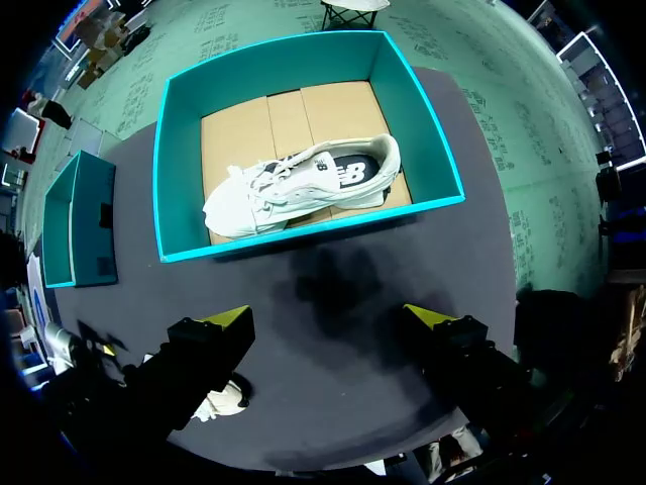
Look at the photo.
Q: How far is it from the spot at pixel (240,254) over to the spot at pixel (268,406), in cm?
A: 31.8 cm
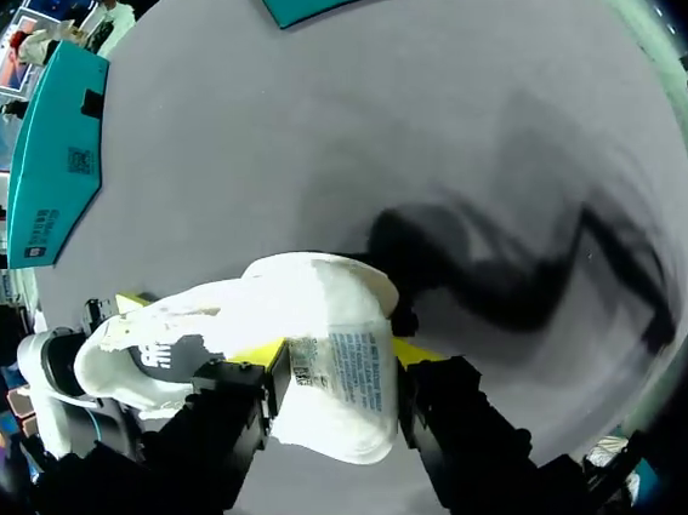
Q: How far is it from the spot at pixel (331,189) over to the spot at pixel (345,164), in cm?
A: 2.1 cm
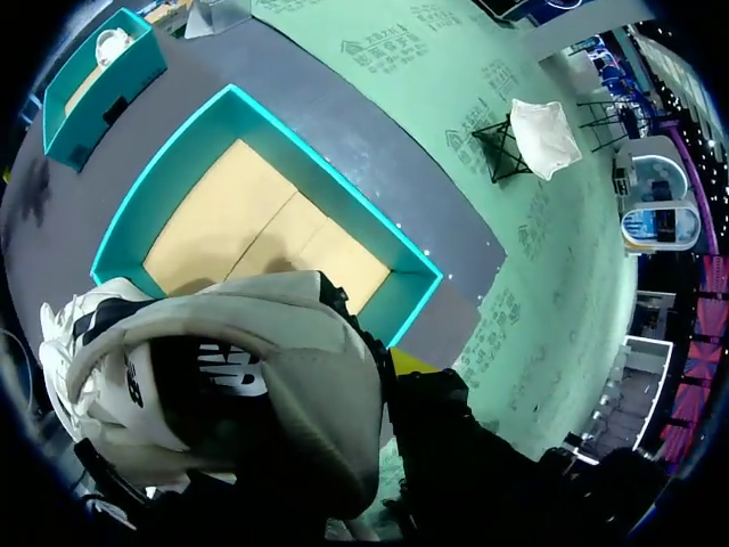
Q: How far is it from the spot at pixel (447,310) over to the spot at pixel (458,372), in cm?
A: 128.6 cm
